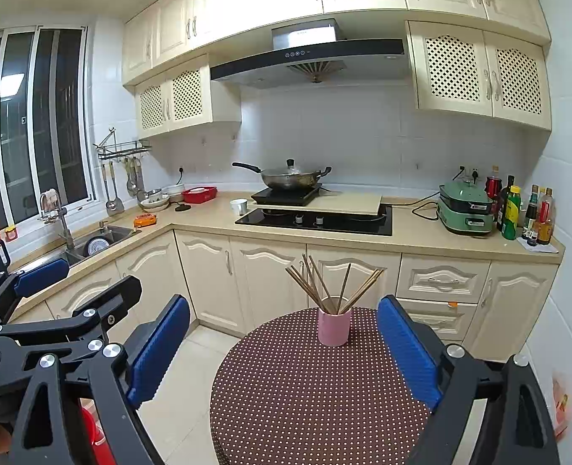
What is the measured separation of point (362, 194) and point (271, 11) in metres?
1.03

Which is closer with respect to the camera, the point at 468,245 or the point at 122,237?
the point at 468,245

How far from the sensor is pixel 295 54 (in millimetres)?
846

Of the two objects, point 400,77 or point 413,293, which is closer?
point 413,293

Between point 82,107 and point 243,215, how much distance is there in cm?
134.0

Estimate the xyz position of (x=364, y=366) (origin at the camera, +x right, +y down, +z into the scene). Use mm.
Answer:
(177, 302, 510)

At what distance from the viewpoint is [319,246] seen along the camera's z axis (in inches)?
40.94

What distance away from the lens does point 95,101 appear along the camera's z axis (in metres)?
1.18

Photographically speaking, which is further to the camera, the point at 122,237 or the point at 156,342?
the point at 122,237

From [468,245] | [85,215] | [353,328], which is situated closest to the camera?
[353,328]

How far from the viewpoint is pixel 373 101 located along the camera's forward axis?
1219mm

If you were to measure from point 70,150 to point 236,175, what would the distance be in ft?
3.89

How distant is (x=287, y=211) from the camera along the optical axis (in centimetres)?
128.6

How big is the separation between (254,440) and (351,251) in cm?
77.4

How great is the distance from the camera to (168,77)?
4.267 ft

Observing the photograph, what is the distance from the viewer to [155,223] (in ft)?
4.38

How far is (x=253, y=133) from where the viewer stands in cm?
155.8

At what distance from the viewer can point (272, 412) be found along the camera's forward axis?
0.42 metres

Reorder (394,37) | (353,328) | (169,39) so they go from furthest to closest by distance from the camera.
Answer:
(169,39), (394,37), (353,328)

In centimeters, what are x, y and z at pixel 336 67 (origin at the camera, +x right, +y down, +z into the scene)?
(24.6, -79.6, 105.8)

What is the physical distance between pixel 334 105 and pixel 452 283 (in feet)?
3.57

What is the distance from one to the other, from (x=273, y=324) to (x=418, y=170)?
3.677ft

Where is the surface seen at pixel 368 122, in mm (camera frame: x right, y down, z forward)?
(455, -597, 1274)
